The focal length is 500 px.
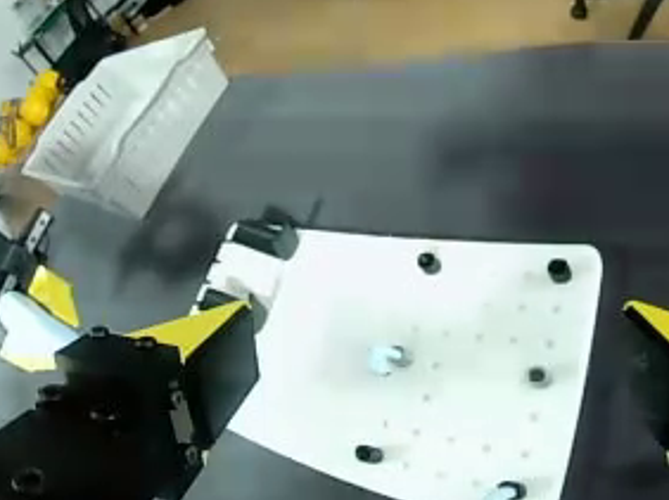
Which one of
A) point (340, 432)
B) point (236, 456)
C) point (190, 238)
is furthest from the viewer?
point (190, 238)

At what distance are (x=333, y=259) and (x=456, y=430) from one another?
0.496 ft

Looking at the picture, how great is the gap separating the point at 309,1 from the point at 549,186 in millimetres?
2432

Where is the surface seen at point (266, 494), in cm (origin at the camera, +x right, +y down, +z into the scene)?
(-5.1, 15.8, 29.6)

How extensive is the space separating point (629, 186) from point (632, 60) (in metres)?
0.116

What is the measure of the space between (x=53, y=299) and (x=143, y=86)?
577mm

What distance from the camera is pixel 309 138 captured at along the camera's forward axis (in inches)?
17.92

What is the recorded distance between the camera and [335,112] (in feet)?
1.498

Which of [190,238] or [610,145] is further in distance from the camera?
[190,238]

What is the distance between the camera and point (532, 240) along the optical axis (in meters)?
0.281

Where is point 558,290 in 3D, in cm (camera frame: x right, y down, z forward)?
(11.8, 2.5, 25.3)

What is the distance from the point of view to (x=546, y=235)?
278 mm

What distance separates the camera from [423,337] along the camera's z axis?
28.5 cm

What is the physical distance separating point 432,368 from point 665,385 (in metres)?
0.198

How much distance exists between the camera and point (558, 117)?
31.3 centimetres

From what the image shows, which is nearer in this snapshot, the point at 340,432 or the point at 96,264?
the point at 340,432

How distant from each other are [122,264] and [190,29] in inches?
122.31

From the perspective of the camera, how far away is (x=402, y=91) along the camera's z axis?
0.421 metres

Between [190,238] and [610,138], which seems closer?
[610,138]

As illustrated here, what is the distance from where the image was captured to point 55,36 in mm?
3223

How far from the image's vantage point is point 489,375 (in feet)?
0.828

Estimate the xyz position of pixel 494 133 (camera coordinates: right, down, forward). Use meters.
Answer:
(0.114, -0.082, 0.338)

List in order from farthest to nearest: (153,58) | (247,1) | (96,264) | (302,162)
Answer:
(247,1) > (153,58) > (96,264) > (302,162)
